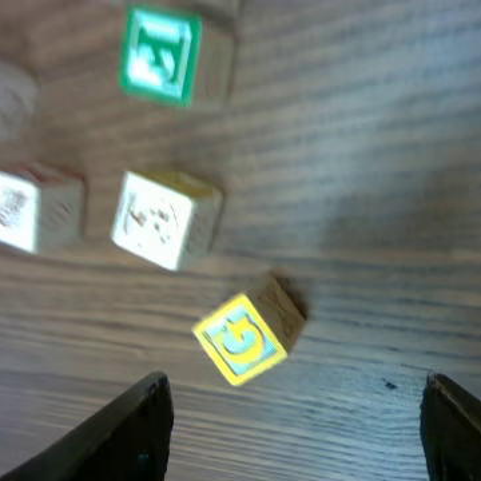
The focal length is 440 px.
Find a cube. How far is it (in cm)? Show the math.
Location: (249, 333)
Endpoints: (214, 360), (293, 303)
Apparent size = √((293 − 214)² + (360 − 303)²) = 97 px
Real size ≈ 4.0 cm
Depth = focal length × real size / apparent size = 440 × 4.0 / 97 = 18.1 cm
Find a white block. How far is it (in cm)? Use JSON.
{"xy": [28, 193], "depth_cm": 18.0}
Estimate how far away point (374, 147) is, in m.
0.168
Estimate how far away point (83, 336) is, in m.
0.229
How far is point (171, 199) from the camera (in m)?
0.163
